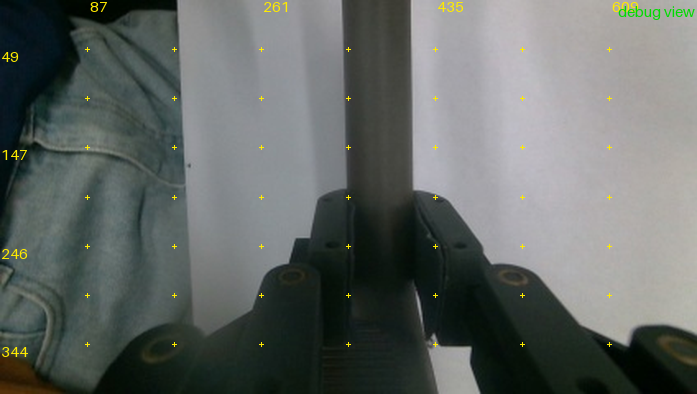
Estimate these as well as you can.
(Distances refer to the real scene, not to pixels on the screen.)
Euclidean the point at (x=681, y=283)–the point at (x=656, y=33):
115 mm.
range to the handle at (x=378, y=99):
80 mm.
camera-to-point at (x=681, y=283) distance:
159 mm.
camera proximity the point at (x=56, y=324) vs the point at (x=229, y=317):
The point at (x=229, y=317).
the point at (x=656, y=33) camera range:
164 mm.
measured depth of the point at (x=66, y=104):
231 mm.
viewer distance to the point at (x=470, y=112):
168 mm.
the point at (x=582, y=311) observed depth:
161 mm.
